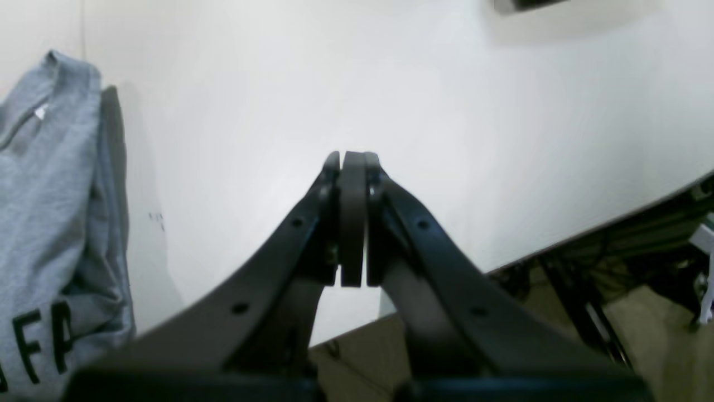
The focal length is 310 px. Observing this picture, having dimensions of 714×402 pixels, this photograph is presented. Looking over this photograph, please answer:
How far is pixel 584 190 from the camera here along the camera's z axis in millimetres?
231

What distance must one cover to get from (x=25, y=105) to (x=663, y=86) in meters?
0.523

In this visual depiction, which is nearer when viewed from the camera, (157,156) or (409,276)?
(409,276)

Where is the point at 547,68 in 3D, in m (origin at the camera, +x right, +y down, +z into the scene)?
(0.166, -0.116, 0.266)

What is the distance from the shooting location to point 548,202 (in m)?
0.228

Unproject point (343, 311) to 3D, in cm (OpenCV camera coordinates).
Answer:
(-0.9, 7.3, 20.3)

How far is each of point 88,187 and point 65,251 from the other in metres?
0.043

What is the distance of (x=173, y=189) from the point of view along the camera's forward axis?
0.227 metres

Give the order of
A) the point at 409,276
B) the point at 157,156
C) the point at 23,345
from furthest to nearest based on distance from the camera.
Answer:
the point at 157,156, the point at 23,345, the point at 409,276

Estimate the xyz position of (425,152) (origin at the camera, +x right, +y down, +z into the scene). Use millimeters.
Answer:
(53, -38, 239)

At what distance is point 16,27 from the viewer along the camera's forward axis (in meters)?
0.273

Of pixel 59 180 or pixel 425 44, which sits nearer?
pixel 59 180

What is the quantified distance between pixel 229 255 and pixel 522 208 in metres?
0.214

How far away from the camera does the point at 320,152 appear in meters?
0.238

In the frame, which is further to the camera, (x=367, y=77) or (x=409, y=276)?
(x=367, y=77)

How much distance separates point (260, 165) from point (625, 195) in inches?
11.00

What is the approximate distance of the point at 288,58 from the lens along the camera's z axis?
26.4 cm

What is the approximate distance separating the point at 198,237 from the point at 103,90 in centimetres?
15.8

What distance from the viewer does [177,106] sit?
0.248 meters

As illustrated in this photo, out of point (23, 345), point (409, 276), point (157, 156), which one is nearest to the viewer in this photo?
point (409, 276)

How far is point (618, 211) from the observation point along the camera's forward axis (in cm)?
22.6

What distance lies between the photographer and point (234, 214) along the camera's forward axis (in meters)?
0.222

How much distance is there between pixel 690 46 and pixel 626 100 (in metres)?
0.102
